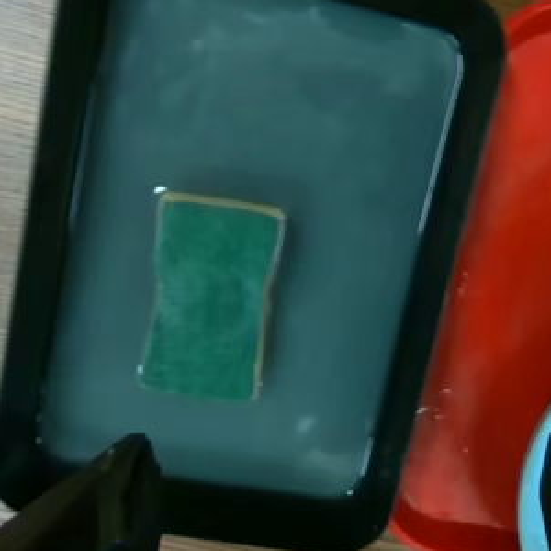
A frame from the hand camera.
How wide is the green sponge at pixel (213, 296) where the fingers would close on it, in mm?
around 53 millimeters
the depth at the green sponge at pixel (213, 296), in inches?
around 10.7 inches
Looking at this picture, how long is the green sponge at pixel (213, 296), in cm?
around 9.3 centimeters
